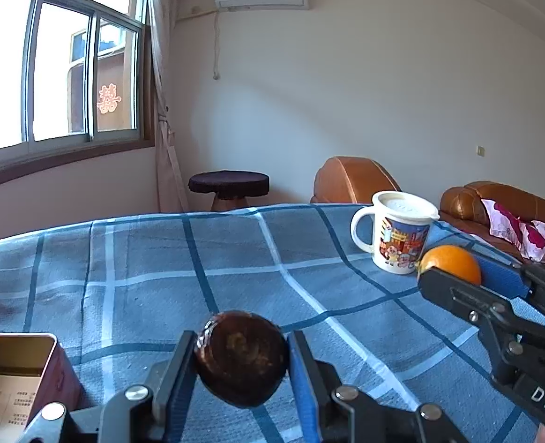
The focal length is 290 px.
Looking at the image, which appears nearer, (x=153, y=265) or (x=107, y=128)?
(x=153, y=265)

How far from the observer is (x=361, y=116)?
7.404 ft

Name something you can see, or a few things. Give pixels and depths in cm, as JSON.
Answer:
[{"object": "stool", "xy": [229, 184], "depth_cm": 199.4}, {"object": "lidded cartoon mug", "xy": [393, 234], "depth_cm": 36.1}, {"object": "dark brown round fruit", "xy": [241, 358], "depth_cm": 9.5}]

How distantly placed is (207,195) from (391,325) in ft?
7.182

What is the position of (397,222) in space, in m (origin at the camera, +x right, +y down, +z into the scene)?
(0.163, -0.003, 0.351)

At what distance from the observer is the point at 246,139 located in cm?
240.8

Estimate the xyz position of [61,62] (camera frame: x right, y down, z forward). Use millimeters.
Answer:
(-1139, -986, 1120)

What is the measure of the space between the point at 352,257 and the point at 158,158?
2168mm

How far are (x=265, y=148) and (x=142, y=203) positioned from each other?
43.70 inches

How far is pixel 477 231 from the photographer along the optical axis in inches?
70.56

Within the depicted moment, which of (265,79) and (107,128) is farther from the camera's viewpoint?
(265,79)

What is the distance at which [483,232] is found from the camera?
1.768m

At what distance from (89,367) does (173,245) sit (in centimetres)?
19.0

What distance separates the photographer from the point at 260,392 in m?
0.092

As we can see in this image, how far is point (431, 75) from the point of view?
2.065 meters

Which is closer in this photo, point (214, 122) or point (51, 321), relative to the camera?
point (51, 321)

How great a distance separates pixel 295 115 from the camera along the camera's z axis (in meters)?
2.314

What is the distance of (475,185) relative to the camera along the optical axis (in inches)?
84.15
